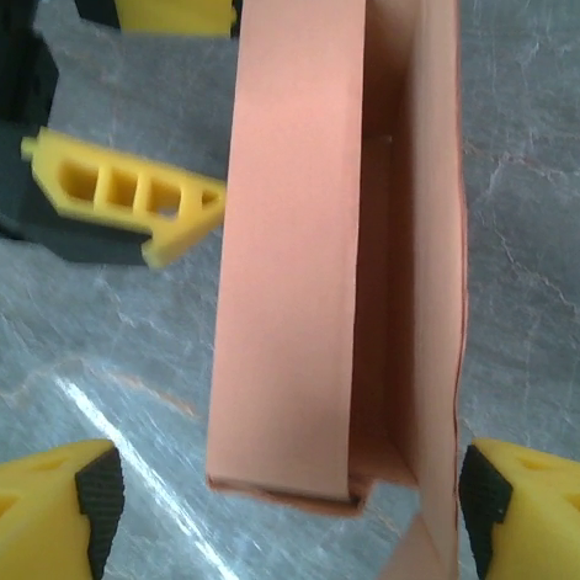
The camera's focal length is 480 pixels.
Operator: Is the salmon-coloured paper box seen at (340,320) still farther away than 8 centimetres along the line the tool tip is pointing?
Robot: nope
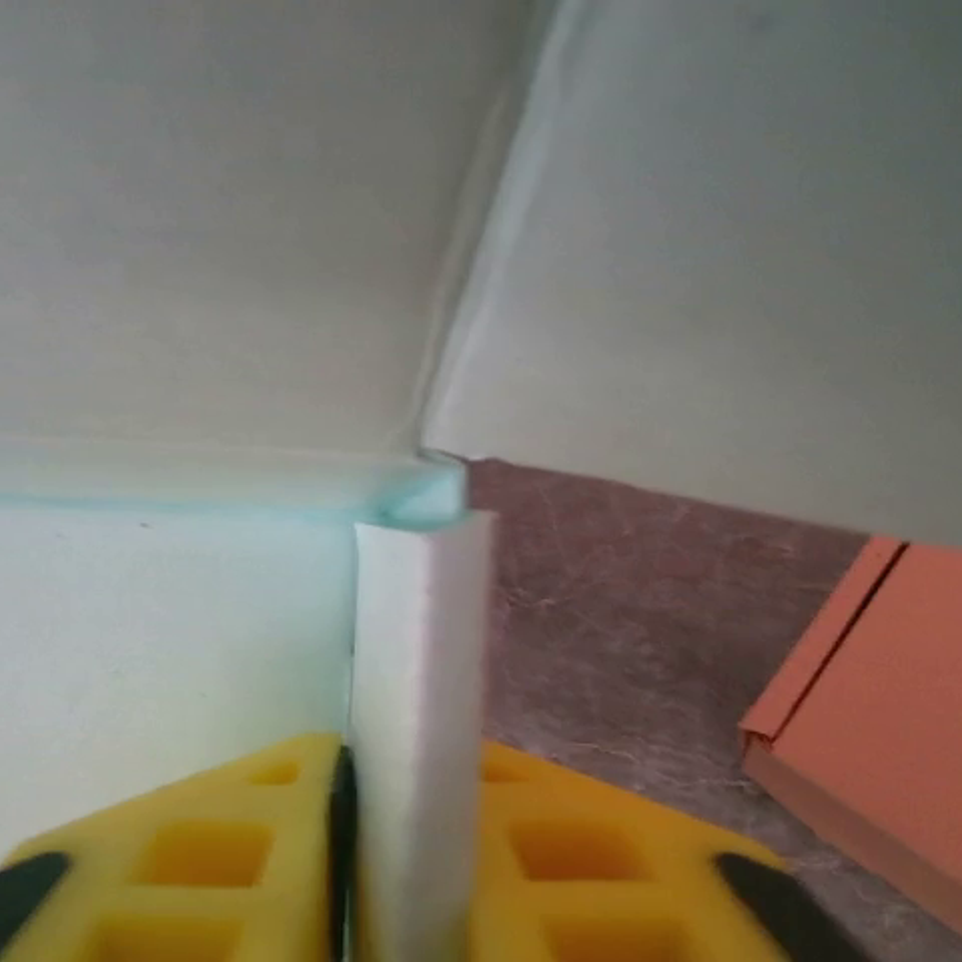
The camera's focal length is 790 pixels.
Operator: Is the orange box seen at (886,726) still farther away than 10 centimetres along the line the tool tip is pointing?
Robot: nope
